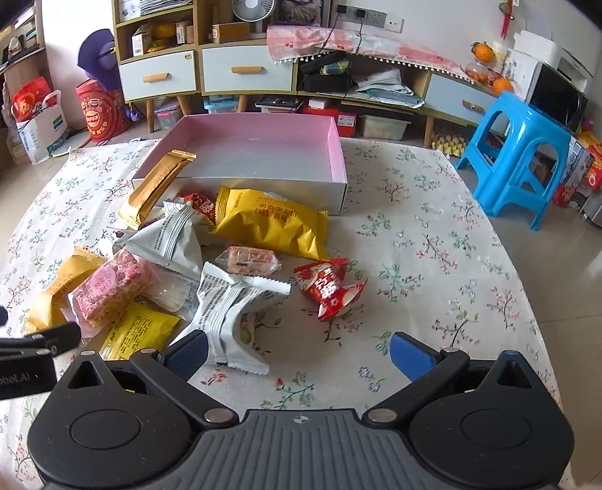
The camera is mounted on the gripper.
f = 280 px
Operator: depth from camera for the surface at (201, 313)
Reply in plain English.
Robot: The estimated depth of the surface at (201, 313) from the camera is 18.3 cm.
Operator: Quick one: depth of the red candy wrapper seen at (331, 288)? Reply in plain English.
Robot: Along the camera's viewing axis, the red candy wrapper seen at (331, 288) is 21.5 cm out.
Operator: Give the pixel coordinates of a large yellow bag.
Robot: (271, 222)
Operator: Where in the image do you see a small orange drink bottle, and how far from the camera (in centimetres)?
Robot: I can't spot any small orange drink bottle.
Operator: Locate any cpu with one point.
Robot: I can't see the cpu here.
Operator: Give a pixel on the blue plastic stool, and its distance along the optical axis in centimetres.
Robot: (519, 150), 69.0 cm
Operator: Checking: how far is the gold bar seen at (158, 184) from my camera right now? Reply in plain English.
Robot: Seen from the camera, the gold bar seen at (158, 184) lies at a depth of 25.5 cm.
